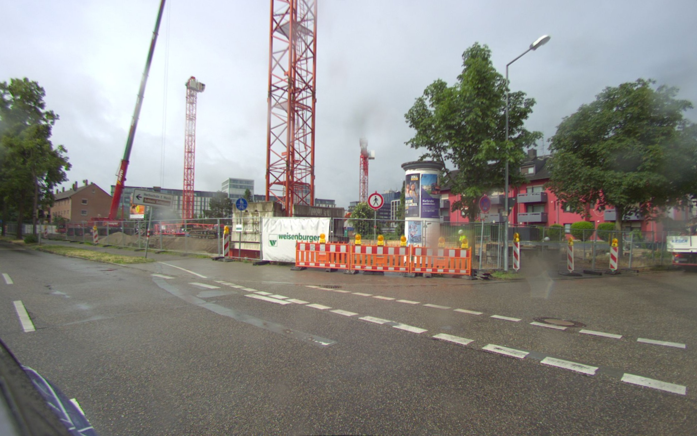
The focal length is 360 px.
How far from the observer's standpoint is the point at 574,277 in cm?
1484

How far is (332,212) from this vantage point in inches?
793

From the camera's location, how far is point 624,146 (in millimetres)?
18851

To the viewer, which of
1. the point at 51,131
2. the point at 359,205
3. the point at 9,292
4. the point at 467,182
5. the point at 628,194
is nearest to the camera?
the point at 9,292

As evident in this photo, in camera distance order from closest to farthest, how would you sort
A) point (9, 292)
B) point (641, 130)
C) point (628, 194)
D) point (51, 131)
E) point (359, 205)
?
point (9, 292)
point (628, 194)
point (641, 130)
point (51, 131)
point (359, 205)

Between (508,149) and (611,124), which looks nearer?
(508,149)

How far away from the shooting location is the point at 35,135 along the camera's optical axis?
3248 centimetres

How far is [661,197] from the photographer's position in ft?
64.3

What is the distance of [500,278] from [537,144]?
20.1ft

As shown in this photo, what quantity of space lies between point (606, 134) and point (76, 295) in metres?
25.5

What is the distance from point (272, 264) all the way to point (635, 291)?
40.9 feet

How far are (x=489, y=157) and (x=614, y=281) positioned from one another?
940cm

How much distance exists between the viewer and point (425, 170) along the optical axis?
45.1ft

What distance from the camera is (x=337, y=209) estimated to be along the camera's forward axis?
2040 cm

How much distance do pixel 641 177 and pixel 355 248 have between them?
15.2m

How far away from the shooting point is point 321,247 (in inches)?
534

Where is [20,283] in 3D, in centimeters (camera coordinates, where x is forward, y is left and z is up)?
(963, 857, -172)

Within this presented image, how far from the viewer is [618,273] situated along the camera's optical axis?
16.9 m

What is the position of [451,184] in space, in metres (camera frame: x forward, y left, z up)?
(15.69, -4.71, 1.39)

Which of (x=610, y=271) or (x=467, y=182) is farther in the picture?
(x=610, y=271)

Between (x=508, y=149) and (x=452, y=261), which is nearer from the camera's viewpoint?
(x=508, y=149)

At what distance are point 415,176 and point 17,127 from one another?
4467 centimetres

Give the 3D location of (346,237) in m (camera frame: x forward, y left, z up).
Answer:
(21.13, -0.18, -1.19)
